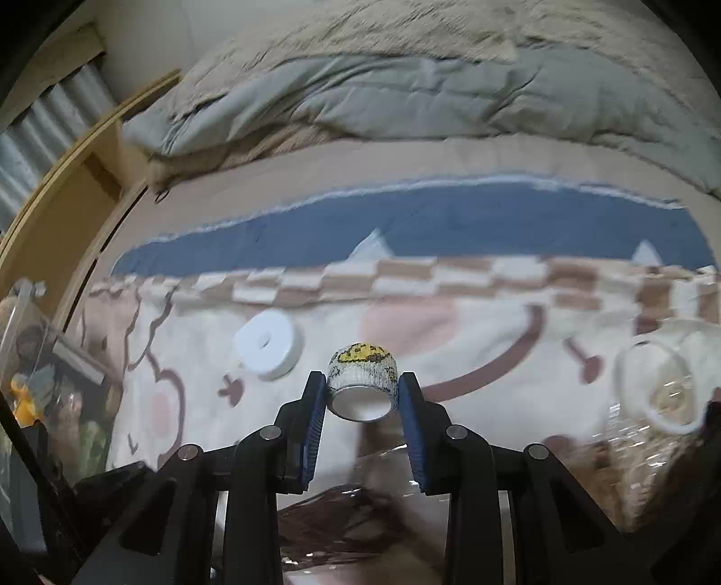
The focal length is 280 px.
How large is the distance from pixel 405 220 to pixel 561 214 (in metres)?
0.14

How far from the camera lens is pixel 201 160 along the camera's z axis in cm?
40.8

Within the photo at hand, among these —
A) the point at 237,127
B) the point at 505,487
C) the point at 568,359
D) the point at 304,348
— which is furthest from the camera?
the point at 237,127

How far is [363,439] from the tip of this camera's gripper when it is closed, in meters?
0.05

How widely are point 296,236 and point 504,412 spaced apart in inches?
8.86

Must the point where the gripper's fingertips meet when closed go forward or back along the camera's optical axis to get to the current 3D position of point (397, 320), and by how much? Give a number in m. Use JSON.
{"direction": "forward", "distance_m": 0.061}

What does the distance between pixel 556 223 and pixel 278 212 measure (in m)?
0.28

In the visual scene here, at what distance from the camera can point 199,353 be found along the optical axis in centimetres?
22.1

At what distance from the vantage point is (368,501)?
0.14m

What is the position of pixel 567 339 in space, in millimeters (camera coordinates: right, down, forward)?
(140, 24, 149)

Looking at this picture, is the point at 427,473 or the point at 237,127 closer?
the point at 427,473

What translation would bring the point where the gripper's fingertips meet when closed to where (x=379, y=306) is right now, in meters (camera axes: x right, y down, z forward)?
(0.013, -0.035, 0.069)

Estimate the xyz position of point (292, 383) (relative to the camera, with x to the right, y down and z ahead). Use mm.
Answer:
(-48, 55, 187)

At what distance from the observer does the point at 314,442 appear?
0.277 feet

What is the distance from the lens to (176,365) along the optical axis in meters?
0.22

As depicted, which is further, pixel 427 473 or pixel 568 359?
pixel 568 359

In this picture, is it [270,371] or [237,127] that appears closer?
[270,371]

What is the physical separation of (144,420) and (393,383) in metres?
0.26

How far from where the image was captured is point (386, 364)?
0.11 meters

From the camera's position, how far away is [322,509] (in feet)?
0.44

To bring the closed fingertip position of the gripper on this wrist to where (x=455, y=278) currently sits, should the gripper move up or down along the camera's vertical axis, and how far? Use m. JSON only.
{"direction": "up", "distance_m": 0.056}

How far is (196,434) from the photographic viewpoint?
183 mm

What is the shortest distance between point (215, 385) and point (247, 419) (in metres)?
0.04

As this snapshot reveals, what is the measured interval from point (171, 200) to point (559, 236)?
605 mm

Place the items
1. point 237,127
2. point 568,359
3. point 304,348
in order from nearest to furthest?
1. point 568,359
2. point 304,348
3. point 237,127

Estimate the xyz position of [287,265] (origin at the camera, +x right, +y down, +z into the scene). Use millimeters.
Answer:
(-64, -35, 239)

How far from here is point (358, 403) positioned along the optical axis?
10.7 cm
